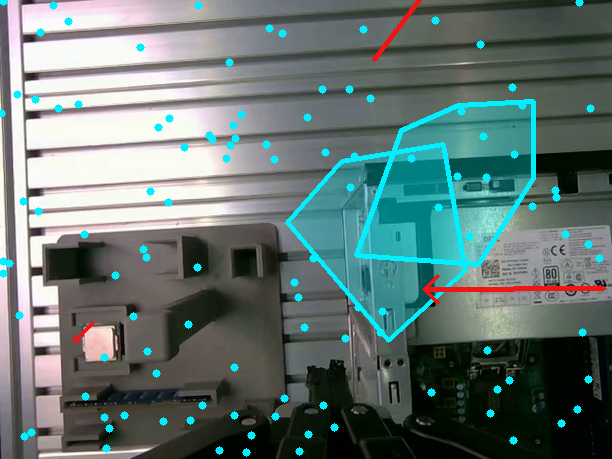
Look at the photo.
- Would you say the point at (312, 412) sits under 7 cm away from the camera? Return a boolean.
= False
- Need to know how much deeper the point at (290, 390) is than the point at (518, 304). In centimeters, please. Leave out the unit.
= 15.6
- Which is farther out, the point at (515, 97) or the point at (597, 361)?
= point at (515, 97)
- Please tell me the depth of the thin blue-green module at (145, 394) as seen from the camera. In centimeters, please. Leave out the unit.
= 35.4
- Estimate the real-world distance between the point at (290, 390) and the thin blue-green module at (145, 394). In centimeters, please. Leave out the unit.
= 13.8
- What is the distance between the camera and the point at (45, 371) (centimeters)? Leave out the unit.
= 37.5
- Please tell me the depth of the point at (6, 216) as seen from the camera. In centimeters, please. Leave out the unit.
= 38.1
